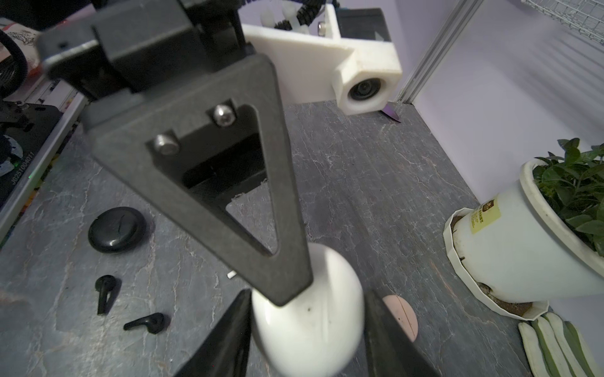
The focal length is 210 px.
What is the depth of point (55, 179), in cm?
25.6
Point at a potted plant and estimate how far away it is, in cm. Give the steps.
Location: (529, 242)
Edges: (527, 162), (527, 302)
Size in the image = 302 − 162 = 140 px
True size ≈ 18.0 cm
Distance = focal length × true size / size in the image = 210 × 18.0 / 140 = 27.0 cm
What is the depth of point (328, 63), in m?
0.107
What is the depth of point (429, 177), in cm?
44.5
